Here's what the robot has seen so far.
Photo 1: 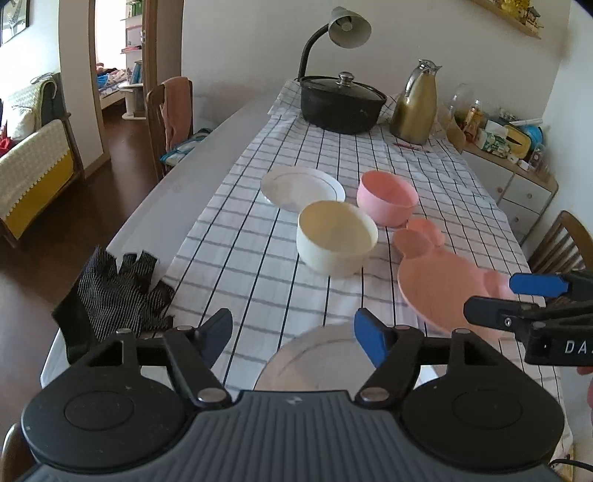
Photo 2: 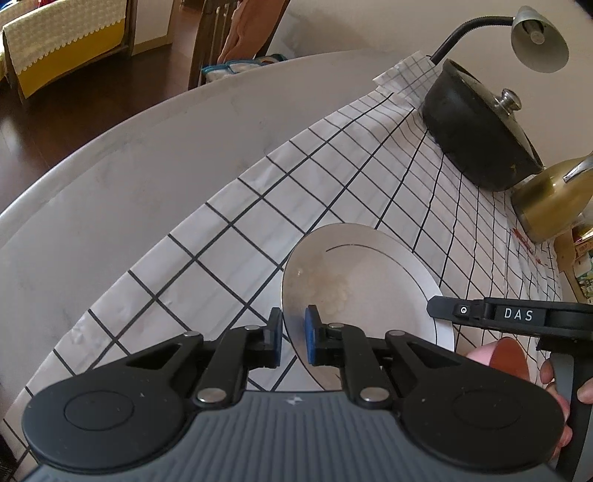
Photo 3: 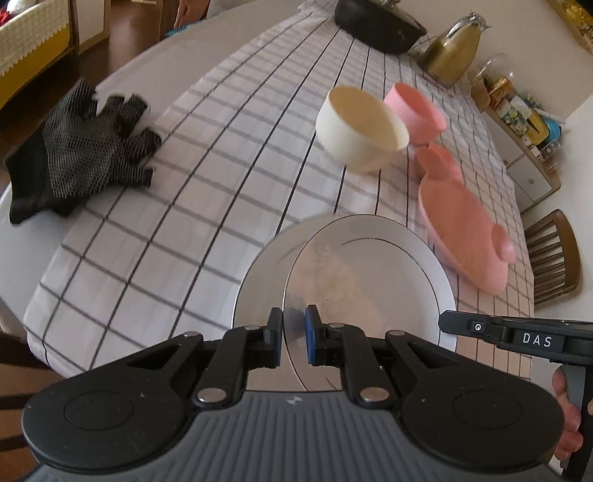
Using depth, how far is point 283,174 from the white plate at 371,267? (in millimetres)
136 millimetres.
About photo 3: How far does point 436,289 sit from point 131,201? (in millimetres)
271 millimetres.
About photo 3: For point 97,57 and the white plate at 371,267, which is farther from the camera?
Point 97,57.
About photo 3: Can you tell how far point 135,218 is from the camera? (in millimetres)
203 millimetres.
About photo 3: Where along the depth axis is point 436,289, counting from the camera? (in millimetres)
212 millimetres.
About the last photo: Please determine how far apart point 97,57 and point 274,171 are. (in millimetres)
2029 millimetres.
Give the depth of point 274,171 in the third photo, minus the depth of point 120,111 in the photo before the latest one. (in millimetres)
-802 millimetres.
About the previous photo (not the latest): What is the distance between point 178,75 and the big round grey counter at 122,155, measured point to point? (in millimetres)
1622 millimetres.
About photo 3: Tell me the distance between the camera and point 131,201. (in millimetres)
207 millimetres.
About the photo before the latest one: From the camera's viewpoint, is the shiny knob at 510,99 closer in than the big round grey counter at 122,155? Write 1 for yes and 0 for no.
0
